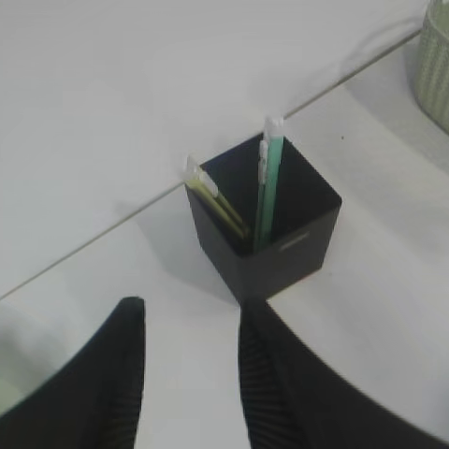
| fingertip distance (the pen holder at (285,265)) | 0.195 m |
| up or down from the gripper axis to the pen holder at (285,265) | down |
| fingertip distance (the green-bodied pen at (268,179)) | 0.202 m |
